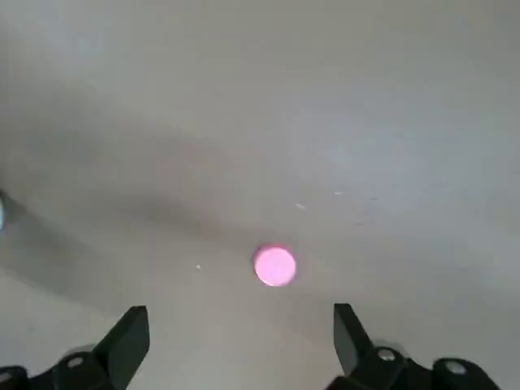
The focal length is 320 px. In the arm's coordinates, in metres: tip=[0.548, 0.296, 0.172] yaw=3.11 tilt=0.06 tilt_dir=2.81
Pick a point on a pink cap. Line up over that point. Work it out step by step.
Pink cap: pixel (275, 263)
Going straight down, the gripper lands at: (244, 229)
Gap right in the image ≈ 0.030 m
Gap up in the image ≈ -0.032 m
Image right, in the arm's axes = (cos(yaw), sin(yaw)) = (cos(3.11), sin(3.11)) = (-1.000, 0.032)
Image up, in the arm's axes = (-sin(yaw), cos(yaw)) = (-0.032, -1.000)
Move = gap right × image right + gap up × image up = 0.030 × (-1.000, 0.032) + (-0.032) × (-0.032, -1.000) = (-0.029, 0.033) m
Goal = tip + move = (0.548, 0.296) + (-0.029, 0.033) = (0.519, 0.329) m
Distance to move = √((-0.029)² + 0.033²) = 0.044 m
Already lined up (within 0.02 m)? 0.044 ≥ 0.02, so no
